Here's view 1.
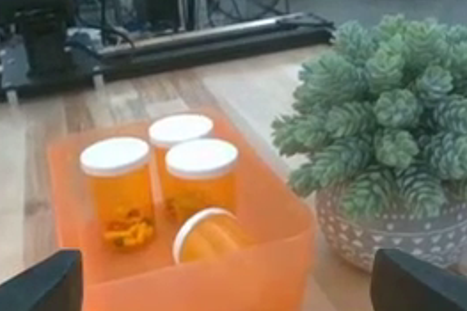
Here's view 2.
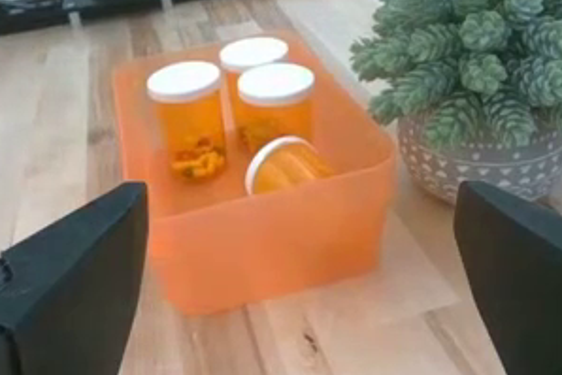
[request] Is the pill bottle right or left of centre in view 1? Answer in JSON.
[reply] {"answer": "left"}
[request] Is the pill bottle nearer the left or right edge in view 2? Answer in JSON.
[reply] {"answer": "left"}
